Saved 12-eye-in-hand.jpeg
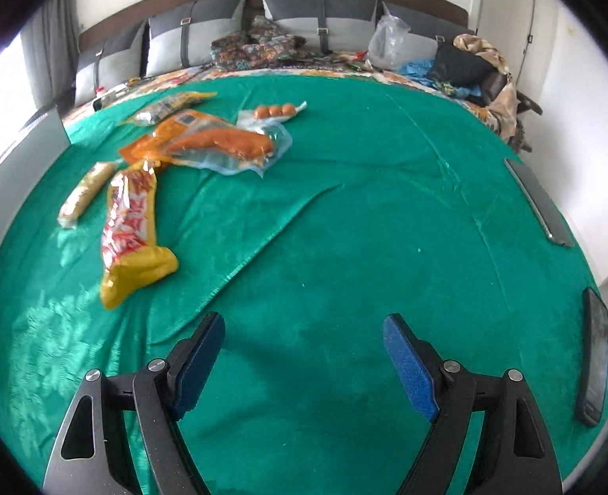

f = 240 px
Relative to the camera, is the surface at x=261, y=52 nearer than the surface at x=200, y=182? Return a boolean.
false
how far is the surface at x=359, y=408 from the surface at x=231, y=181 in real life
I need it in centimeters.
It's about 18.9 cm.
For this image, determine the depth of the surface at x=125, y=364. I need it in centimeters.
Roughly 10.4 cm.
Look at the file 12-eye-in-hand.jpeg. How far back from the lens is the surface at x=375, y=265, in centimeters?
About 15.2 cm from the camera.
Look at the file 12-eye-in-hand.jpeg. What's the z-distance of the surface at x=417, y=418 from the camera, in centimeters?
Approximately 9.6 cm.
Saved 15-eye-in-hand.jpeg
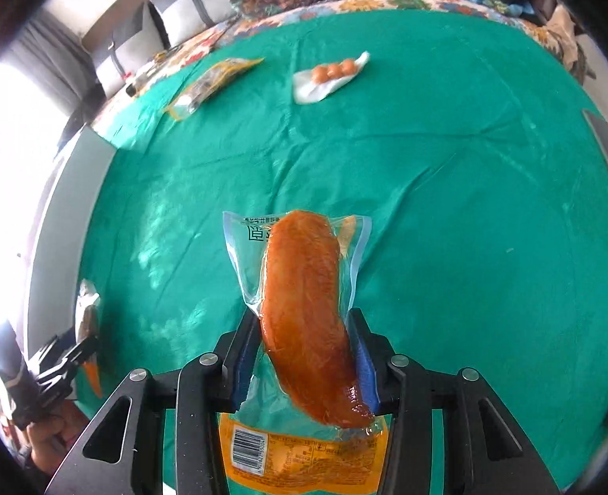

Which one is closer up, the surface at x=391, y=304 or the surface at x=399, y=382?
Looks like the surface at x=399, y=382.
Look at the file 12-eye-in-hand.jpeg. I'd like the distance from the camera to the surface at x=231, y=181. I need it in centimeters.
Around 19.6 cm.
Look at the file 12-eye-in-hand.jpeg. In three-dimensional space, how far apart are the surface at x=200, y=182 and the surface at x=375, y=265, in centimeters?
Around 15.8 cm, point to point.
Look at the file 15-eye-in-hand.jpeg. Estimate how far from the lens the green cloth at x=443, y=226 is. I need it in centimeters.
Approximately 14.3 cm.
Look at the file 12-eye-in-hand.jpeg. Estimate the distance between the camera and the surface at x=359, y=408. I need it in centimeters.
10.1 cm.
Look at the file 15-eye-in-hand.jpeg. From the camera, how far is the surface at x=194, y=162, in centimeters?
Somewhere near 24.1 cm.
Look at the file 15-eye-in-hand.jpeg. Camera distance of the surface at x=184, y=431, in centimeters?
The surface at x=184, y=431 sits about 4.4 cm away.
